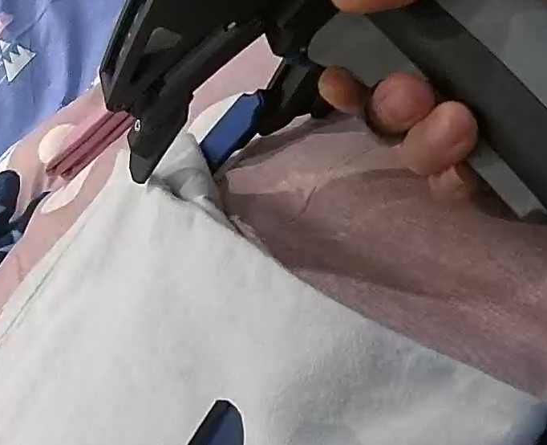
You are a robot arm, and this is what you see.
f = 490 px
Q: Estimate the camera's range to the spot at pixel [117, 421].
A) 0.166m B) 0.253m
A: A
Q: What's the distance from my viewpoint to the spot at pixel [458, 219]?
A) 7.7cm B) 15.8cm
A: B
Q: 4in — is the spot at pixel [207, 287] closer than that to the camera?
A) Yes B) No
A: B
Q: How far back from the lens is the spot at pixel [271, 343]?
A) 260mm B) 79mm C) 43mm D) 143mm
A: D
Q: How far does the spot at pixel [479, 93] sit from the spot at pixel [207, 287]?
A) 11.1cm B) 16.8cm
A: A
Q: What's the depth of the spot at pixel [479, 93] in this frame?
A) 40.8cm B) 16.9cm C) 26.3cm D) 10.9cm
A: D
